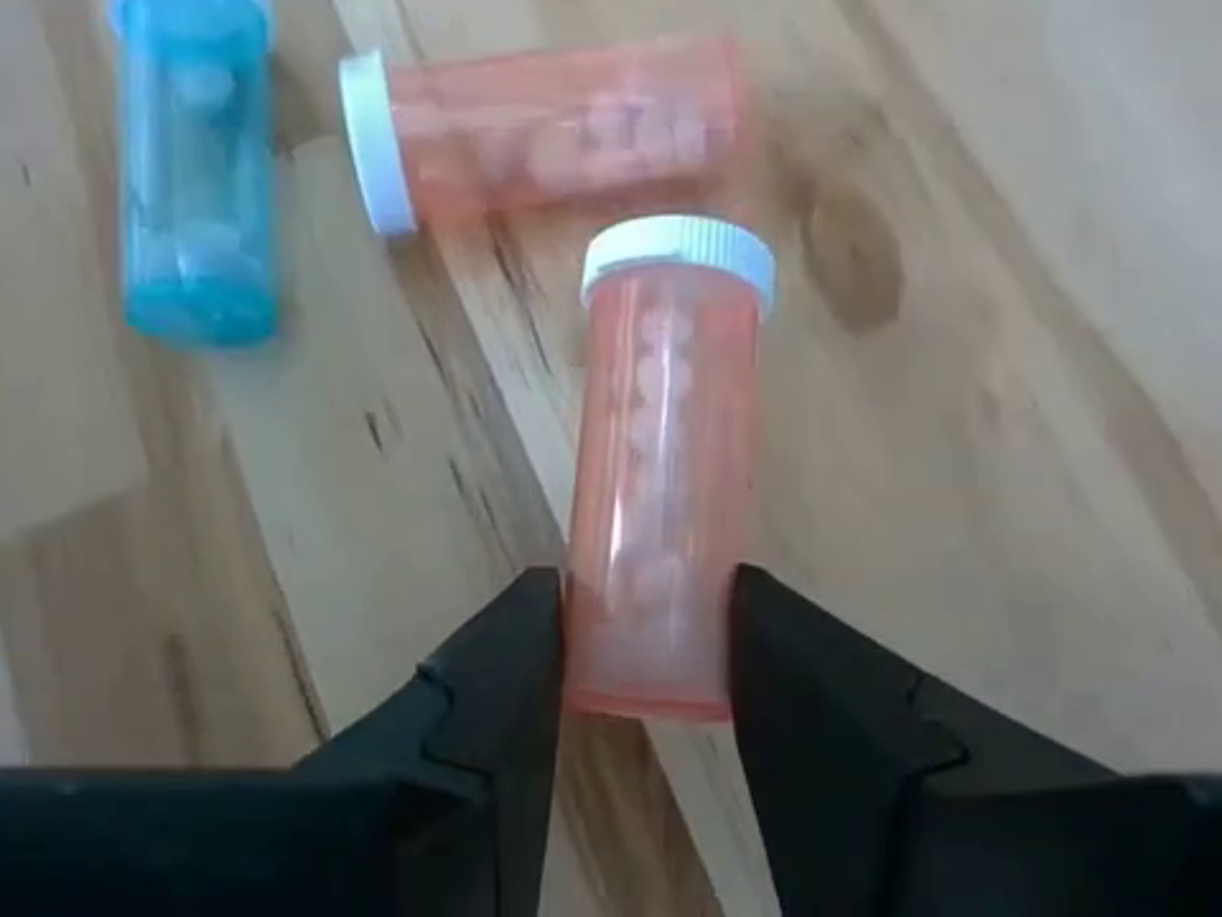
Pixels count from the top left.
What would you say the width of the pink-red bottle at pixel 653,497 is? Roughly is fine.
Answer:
2 cm
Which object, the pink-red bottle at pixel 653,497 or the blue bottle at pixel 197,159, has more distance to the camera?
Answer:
The blue bottle
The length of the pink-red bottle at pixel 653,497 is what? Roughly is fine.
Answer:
7 cm
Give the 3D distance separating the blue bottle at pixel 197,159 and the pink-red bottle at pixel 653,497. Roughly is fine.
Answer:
9 cm
